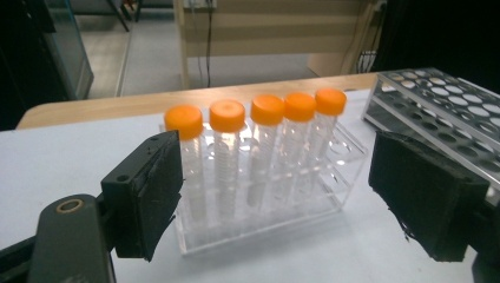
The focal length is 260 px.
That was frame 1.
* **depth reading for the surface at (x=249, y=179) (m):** 0.177
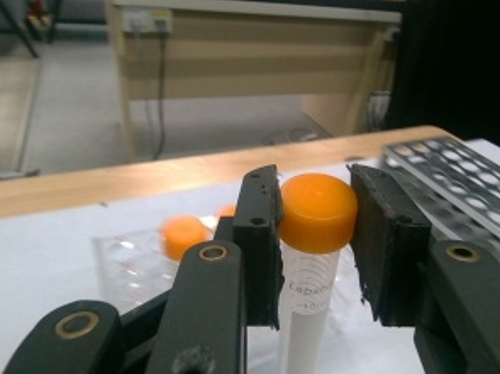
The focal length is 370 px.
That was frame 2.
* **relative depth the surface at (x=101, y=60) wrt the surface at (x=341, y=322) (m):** 2.739
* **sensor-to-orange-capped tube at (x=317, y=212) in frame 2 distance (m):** 0.099
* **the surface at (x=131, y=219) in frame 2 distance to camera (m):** 0.361
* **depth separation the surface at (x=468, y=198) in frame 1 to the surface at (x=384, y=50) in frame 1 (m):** 1.290
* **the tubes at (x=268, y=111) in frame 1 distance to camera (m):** 0.149
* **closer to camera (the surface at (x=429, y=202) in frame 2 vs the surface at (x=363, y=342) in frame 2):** surface at (x=363, y=342) in frame 2
